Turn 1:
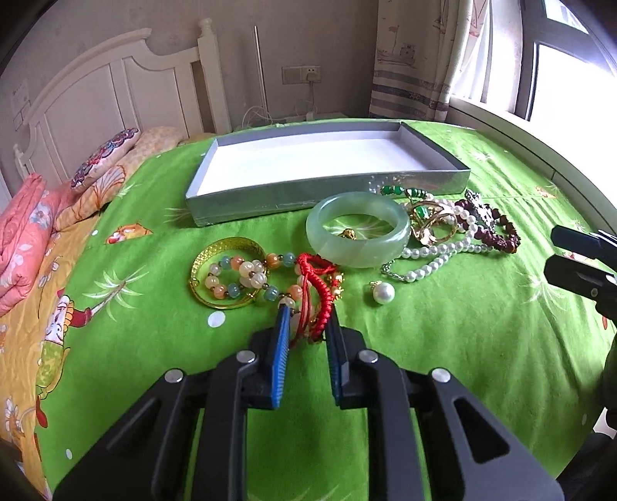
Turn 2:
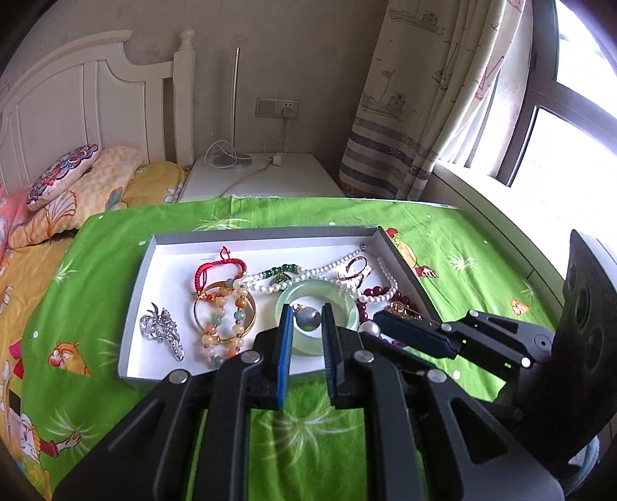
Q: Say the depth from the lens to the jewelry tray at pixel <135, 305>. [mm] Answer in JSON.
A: {"estimate_mm": 174}
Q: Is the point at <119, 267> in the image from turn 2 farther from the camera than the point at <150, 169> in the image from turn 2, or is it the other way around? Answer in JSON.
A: {"estimate": "point at <150, 169> in the image from turn 2"}
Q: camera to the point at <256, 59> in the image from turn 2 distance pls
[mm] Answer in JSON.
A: {"estimate_mm": 679}
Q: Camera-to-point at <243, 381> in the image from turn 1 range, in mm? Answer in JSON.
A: {"estimate_mm": 69}
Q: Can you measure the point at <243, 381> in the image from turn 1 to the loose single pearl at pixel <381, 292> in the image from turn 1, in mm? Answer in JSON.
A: {"estimate_mm": 98}
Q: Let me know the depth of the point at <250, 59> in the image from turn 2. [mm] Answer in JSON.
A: {"estimate_mm": 673}
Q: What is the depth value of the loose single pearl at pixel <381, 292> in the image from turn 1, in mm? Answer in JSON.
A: {"estimate_mm": 138}
